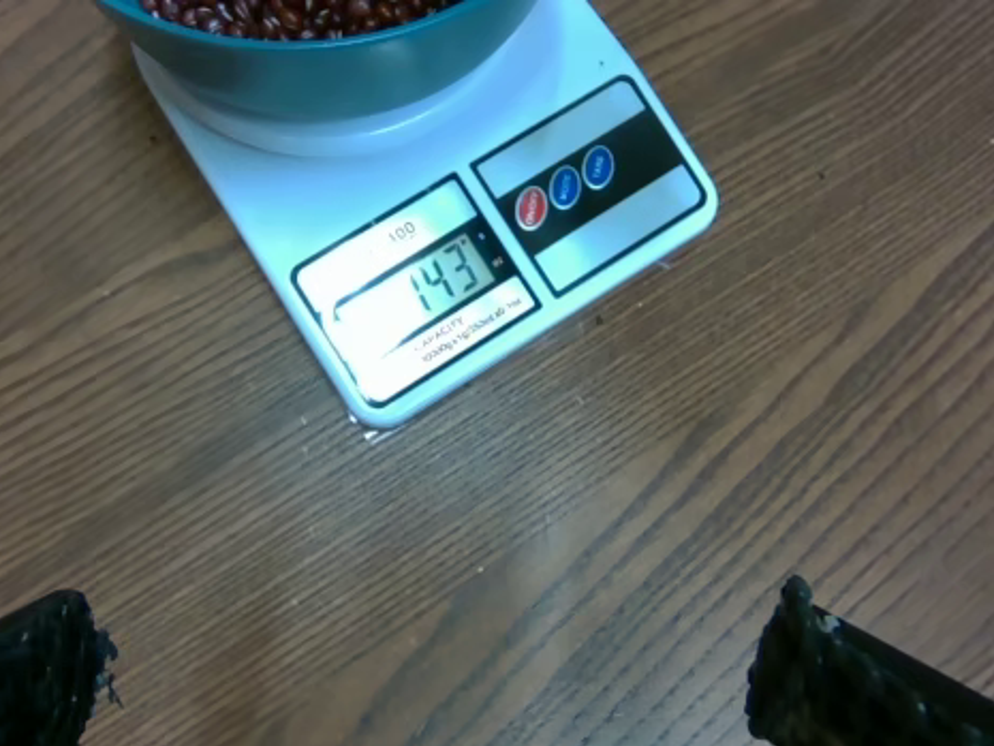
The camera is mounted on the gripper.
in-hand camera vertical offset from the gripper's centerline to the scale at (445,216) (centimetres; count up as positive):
2
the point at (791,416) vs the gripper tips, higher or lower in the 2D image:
higher
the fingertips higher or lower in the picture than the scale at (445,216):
lower
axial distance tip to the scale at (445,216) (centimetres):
17
